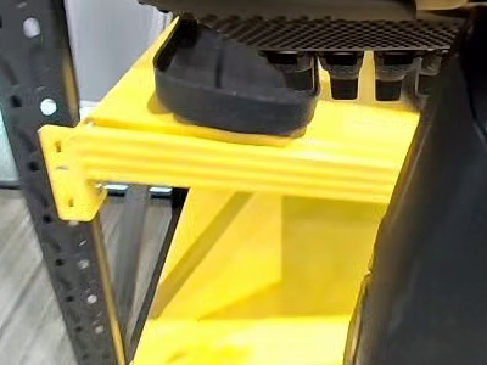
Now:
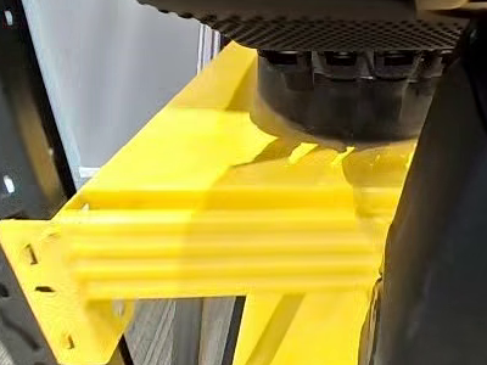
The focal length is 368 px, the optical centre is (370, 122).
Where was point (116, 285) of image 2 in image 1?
[107, 170]
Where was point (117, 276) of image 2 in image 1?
[109, 165]
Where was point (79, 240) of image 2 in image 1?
[90, 141]
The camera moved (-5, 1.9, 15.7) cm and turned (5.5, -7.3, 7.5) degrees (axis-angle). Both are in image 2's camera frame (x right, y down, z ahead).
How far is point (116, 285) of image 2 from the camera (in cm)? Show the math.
Match in image 1: (107, 170)
Lens distortion: small
With the camera's turn undone = (107, 170) rotated by (-5.5, 7.3, -7.5) degrees = (178, 231)
Disparity in x = 178 - 116 = 62 px
Pixels from centre = 178 - 370 = -192 px
Depth = (focal length * move right - pixels from centre * move ahead) / disparity = (368 * (-5) - (-192) * 15.7) / 62 = (-1840 - (-3014.4)) / 62 = 1174.4 / 62 = 18.9 cm
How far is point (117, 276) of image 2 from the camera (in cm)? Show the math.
Match in image 1: (109, 165)
Lens distortion: small
With the camera's turn undone = (109, 165) rotated by (-5.5, 7.3, -7.5) degrees = (179, 226)
Disparity in x = 179 - 117 = 62 px
Pixels from centre = 179 - 370 = -191 px
Depth = (focal length * move right - pixels from centre * move ahead) / disparity = (368 * (-5) - (-191) * 15.7) / 62 = (-1840 - (-2998.7)) / 62 = 1158.7 / 62 = 18.7 cm
